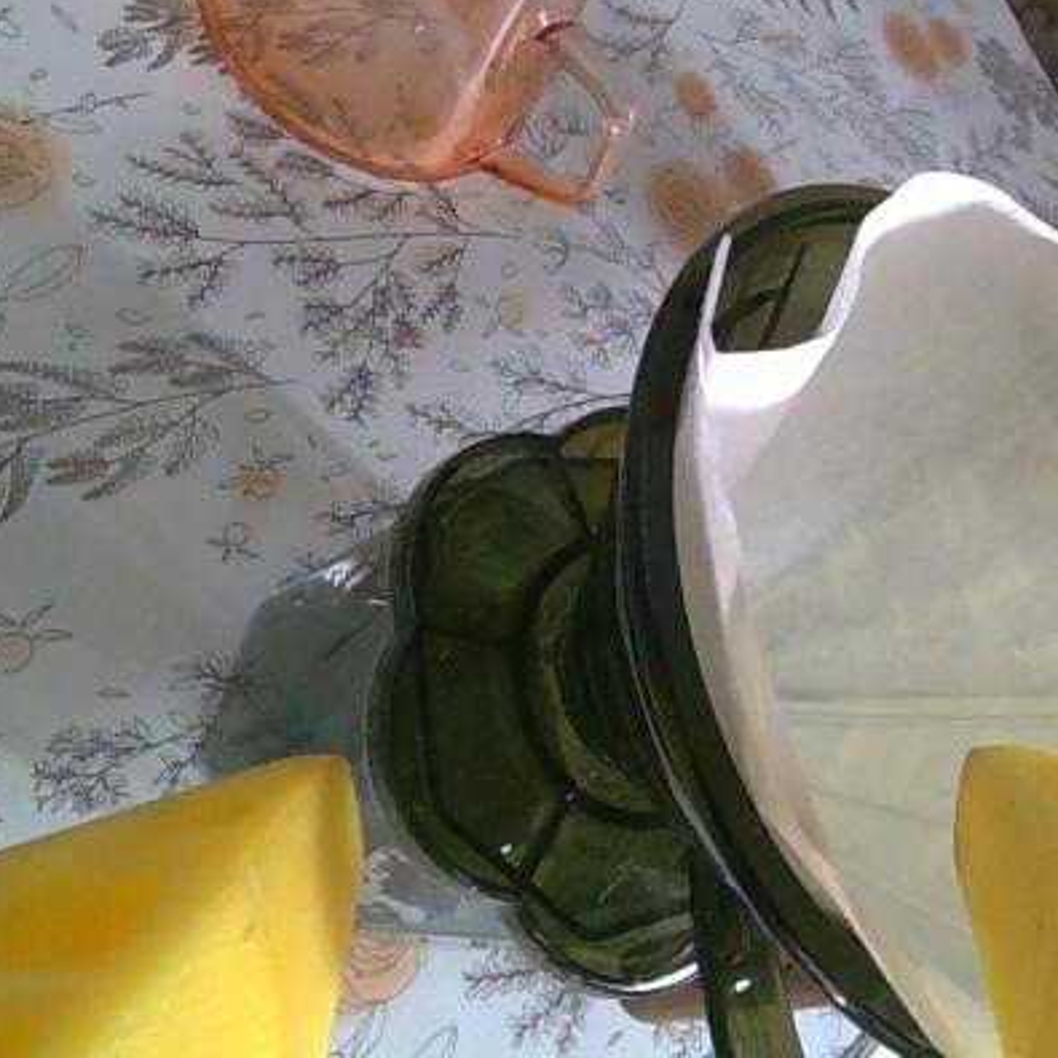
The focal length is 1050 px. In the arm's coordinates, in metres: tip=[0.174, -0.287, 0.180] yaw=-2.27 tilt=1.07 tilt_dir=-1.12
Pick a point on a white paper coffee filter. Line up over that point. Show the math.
White paper coffee filter: pixel (978, 499)
Spot straight below the gripper: (658, 798)
Offset right in the picture ~ 0.072 m
Offset up in the picture ~ 0.050 m
Picture right, in the arm's axes = (cos(yaw), sin(yaw)) = (cos(-2.27), sin(-2.27)) = (-0.644, -0.765)
Picture up, in the arm's axes = (-sin(yaw), cos(yaw)) = (0.765, -0.644)
Move = offset right * picture right + offset up * picture up = 0.072 * (-0.644, -0.765) + 0.050 * (0.765, -0.644) = (-0.008, -0.087) m
Target = tip + move = (0.174, -0.287) + (-0.008, -0.087) = (0.166, -0.374) m
Distance to move = sqrt((-0.008)**2 + (-0.087)**2) = 0.087 m
Lined up before moving (within 0.02 m)? 0.087 >= 0.02, so no
